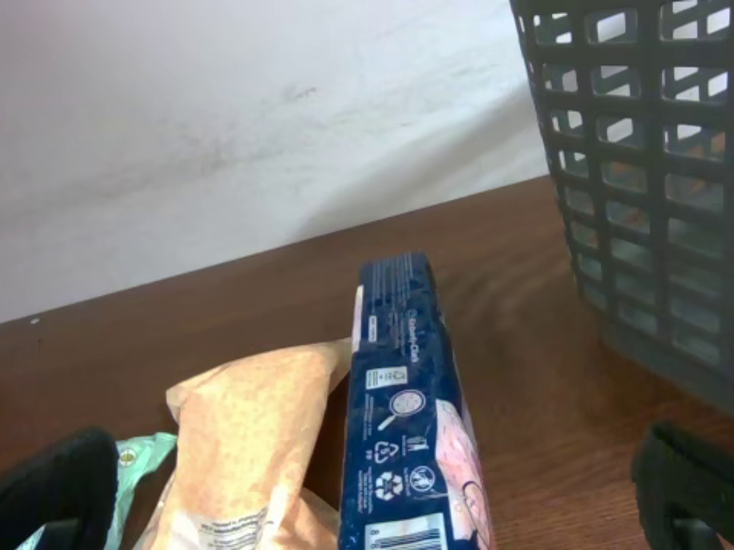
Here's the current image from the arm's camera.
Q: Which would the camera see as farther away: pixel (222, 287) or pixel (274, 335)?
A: pixel (222, 287)
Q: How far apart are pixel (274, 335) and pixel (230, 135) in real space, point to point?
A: 253 millimetres
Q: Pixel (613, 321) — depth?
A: 306 millimetres
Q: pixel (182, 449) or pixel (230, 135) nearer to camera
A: pixel (182, 449)
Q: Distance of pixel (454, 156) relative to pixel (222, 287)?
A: 319 millimetres
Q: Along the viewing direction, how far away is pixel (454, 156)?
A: 600 millimetres
